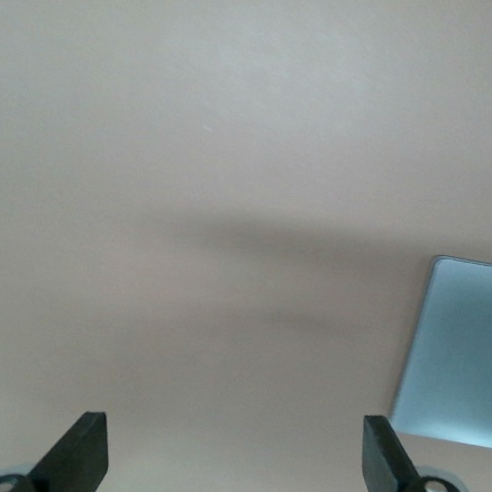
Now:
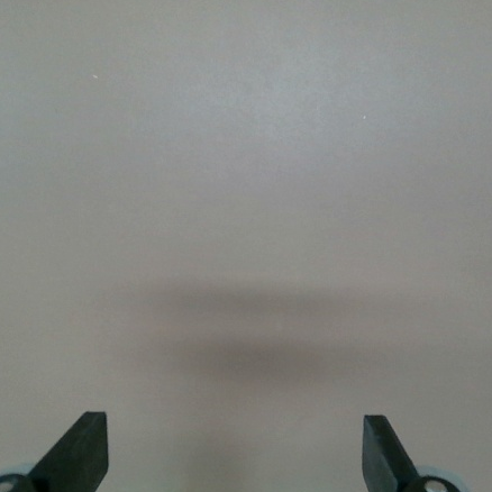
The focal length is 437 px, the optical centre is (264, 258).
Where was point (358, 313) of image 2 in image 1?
[192, 350]
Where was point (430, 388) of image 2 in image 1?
[268, 436]
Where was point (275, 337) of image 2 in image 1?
[101, 364]
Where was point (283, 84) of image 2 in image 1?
[112, 77]
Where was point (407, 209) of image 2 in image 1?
[252, 241]
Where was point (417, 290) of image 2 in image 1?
[259, 332]
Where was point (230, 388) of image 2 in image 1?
[52, 411]
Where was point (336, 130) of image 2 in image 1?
[173, 140]
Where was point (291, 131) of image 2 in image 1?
[121, 136]
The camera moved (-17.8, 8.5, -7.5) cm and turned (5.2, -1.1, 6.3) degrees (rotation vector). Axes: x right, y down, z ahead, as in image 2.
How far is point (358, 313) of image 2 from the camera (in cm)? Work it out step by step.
In image 1: (192, 350)
Lens distortion: small
Without the rotation = (192, 350) rotated by (-5.2, 1.1, -6.3) degrees = (212, 399)
Disparity in x = 212 - 358 = -146 px
Pixels from centre = 212 - 264 = -52 px
Depth = (focal length × move right - pixels from centre × move ahead) / disparity = (437 × (-17.8) - (-52) × (-7.5)) / (-146) = (-7778.6 - 390) / (-146) = -8168.6 / (-146) = 55.9 cm
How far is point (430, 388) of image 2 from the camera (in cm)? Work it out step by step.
In image 1: (268, 436)
Lens distortion: small
Without the rotation = (268, 436) rotated by (-5.2, 1.1, -6.3) degrees = (299, 482)
Disparity in x = 299 - 430 = -131 px
Pixels from centre = 299 - 264 = 35 px
Depth = (focal length × move right - pixels from centre × move ahead) / disparity = (437 × (-17.8) - 35 × (-7.5)) / (-131) = (-7778.6 - (-262.5)) / (-131) = -7516.1 / (-131) = 57.4 cm
